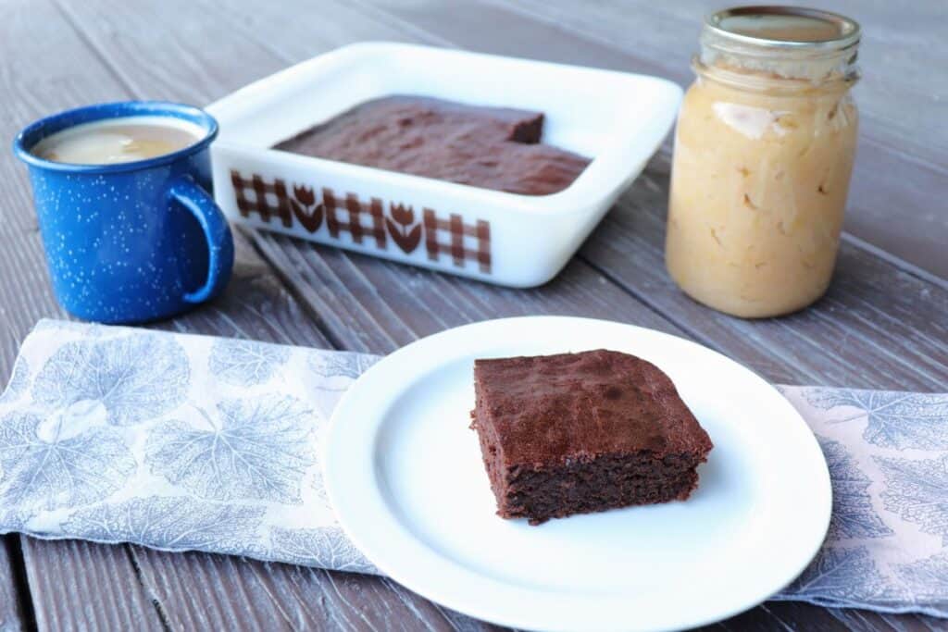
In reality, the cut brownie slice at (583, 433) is 5.6 cm wide.
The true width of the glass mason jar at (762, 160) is 7.3 cm.
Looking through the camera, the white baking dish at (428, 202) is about 63.8 cm away.
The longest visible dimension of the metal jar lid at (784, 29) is 6.3 cm.
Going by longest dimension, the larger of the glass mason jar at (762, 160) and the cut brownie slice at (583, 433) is the glass mason jar.
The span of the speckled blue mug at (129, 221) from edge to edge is 9.1 cm.
